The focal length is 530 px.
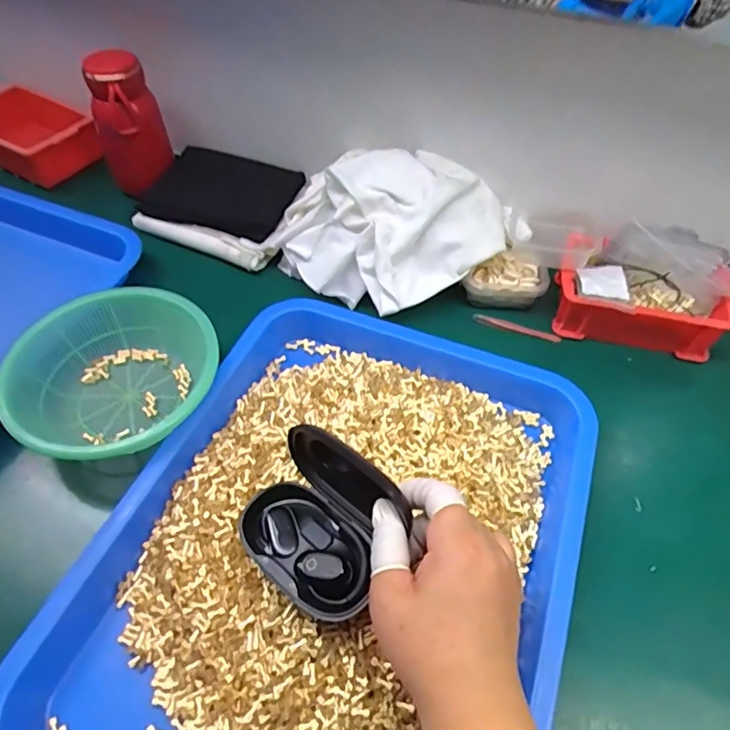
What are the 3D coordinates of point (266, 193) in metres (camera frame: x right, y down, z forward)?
(-0.121, -0.212, 0.654)

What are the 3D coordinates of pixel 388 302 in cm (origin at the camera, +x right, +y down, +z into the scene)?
(2.2, -5.9, 50.0)

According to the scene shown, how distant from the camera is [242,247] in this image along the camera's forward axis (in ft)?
1.835

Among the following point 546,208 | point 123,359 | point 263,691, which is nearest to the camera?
point 263,691

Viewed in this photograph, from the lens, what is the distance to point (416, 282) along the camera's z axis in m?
0.512

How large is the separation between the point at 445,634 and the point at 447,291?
0.341 m

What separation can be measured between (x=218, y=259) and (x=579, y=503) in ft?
1.367

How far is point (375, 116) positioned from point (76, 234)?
0.576m

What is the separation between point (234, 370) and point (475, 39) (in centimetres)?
56.5

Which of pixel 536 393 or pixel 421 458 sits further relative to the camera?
pixel 536 393

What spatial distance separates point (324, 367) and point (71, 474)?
21.5 centimetres

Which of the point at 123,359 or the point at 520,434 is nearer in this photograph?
the point at 520,434

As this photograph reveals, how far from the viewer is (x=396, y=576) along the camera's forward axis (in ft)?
0.889

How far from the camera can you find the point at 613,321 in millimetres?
481

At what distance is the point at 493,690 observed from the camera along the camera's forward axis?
0.239 metres

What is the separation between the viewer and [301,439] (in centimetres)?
33.1

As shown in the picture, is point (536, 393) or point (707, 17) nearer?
point (536, 393)

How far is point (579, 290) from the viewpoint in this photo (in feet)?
1.573

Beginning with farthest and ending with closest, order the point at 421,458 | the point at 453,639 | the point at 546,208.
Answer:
the point at 546,208
the point at 421,458
the point at 453,639

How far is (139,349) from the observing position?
48.6 centimetres

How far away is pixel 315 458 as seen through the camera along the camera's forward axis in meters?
0.336

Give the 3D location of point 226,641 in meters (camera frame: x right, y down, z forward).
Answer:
(-0.084, 0.167, 0.322)

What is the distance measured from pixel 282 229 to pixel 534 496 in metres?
0.358
